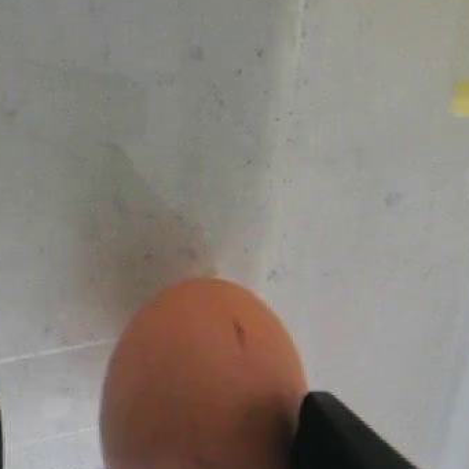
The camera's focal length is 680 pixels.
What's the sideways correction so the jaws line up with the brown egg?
Right: 1.0cm.
